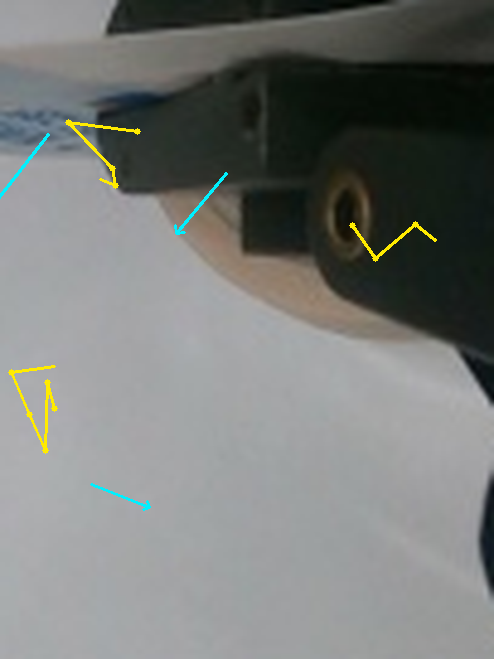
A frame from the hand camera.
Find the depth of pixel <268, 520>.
24.2cm.
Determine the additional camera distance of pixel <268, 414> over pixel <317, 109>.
15.8cm.
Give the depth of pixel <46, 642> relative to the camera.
26.0cm.
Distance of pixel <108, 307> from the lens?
26.7cm.
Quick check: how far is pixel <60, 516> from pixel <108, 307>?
5.2cm.
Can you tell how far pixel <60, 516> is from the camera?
26.3cm.
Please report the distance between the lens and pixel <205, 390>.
25.2cm.
